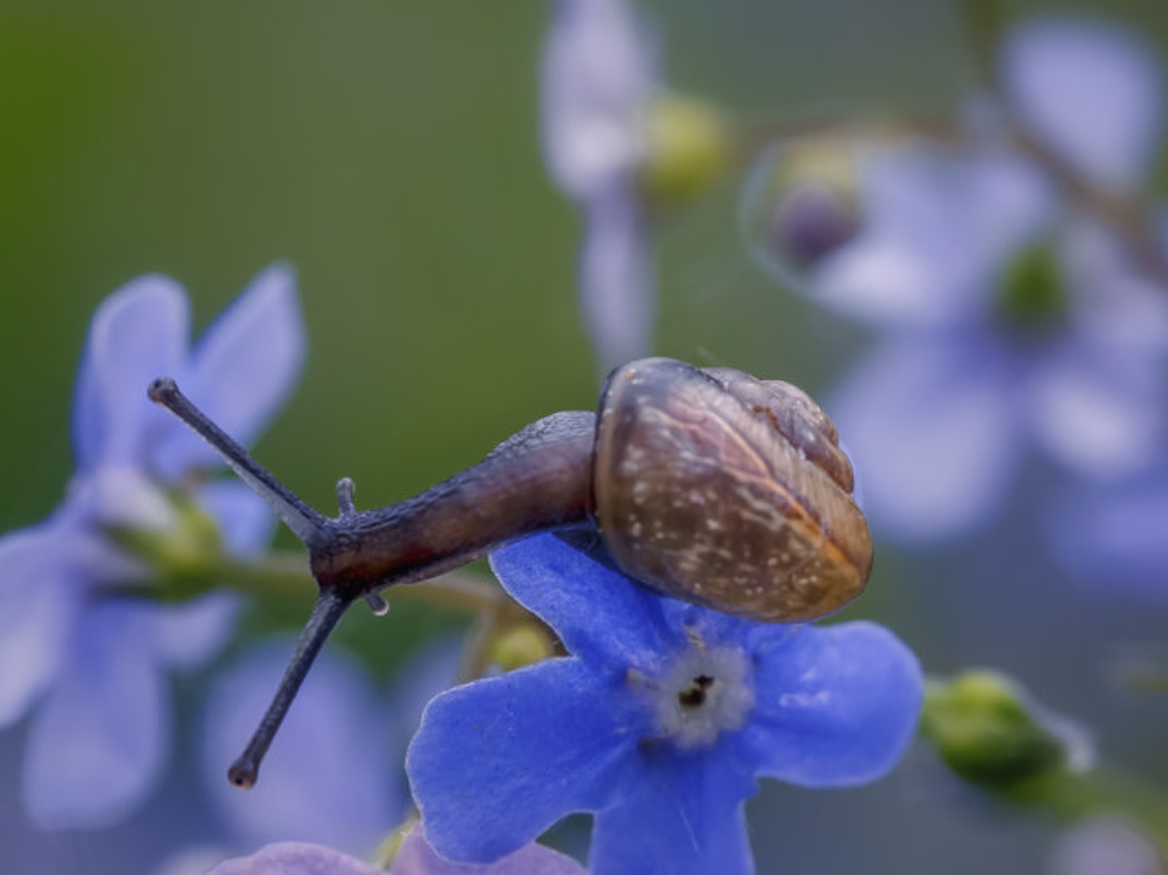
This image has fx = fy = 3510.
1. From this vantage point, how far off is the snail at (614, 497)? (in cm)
5.8
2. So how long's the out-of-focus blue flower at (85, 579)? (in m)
0.012
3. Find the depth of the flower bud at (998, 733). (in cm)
6.5
